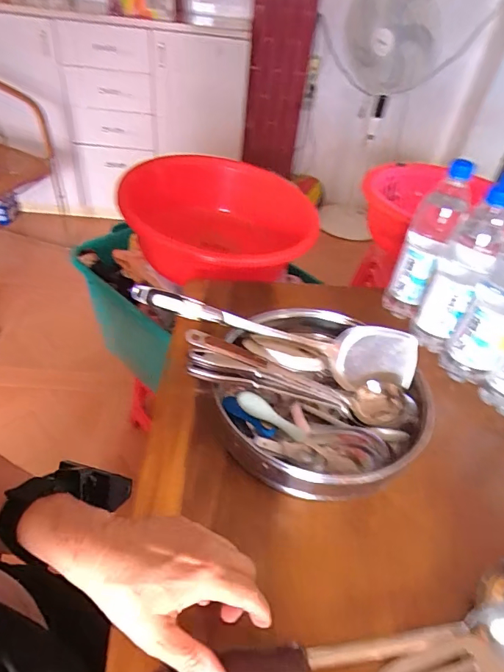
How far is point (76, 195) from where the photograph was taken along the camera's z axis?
2.220 m

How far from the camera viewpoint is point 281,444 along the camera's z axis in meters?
0.474

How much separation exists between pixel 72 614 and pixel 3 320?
5.371ft

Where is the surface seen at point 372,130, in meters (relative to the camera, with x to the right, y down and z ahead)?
(0.625, -1.063, 2.244)

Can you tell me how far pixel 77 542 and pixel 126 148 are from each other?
6.946ft

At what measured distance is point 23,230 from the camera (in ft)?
7.498

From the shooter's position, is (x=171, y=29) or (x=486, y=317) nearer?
(x=486, y=317)

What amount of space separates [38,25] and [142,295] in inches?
76.23

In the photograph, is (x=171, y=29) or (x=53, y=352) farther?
(x=171, y=29)

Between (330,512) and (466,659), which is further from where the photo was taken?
(330,512)

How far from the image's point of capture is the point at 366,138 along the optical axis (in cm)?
230.0

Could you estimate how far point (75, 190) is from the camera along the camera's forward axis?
2.234 metres

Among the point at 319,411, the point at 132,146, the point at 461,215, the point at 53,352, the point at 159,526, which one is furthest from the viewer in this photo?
the point at 132,146

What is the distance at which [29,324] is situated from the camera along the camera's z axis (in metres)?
1.692

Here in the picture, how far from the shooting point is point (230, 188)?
103.1cm

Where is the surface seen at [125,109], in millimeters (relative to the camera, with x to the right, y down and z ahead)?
(-589, -1051, 2017)

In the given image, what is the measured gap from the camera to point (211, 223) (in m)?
1.079

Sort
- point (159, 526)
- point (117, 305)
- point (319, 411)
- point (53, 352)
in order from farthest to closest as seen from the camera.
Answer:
point (53, 352) > point (117, 305) > point (319, 411) > point (159, 526)

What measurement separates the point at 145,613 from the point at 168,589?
0.066ft

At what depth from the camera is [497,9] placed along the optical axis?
2074mm

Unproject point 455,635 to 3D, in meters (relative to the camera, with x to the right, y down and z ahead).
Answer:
(0.168, 0.246, 0.357)

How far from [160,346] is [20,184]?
153.0cm

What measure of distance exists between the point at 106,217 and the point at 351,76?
1421 millimetres
